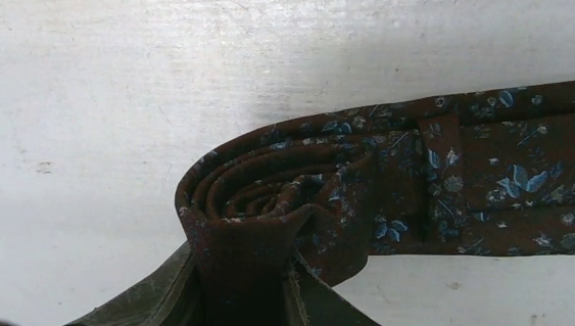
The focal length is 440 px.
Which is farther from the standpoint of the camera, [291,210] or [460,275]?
[460,275]

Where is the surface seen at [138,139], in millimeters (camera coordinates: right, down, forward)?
(-67, -10, 195)

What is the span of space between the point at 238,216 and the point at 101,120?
0.096 meters

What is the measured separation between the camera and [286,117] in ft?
0.602

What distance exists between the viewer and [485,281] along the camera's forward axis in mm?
189

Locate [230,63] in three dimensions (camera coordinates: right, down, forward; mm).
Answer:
(-23, -40, 181)

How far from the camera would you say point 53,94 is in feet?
0.642

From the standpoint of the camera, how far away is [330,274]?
0.149 meters

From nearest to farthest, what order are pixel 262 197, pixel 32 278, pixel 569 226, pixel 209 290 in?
pixel 209 290, pixel 262 197, pixel 569 226, pixel 32 278

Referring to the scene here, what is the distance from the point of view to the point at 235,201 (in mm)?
143

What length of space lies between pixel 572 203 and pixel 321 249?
9.8cm

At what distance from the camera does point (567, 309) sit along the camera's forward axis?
18.7 cm

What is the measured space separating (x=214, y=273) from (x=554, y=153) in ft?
0.415

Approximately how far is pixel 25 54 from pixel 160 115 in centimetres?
6.8

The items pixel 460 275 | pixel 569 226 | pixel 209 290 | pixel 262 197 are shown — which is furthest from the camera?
pixel 460 275

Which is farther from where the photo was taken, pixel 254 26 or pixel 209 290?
pixel 254 26

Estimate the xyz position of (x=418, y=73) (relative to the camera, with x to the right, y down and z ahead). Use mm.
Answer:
(49, -33, 172)

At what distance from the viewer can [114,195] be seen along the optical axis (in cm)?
20.4

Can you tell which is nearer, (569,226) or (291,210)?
(291,210)

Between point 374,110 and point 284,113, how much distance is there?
0.036 meters

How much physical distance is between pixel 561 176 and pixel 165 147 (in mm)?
155

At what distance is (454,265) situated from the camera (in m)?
0.190

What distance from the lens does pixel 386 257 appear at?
193mm
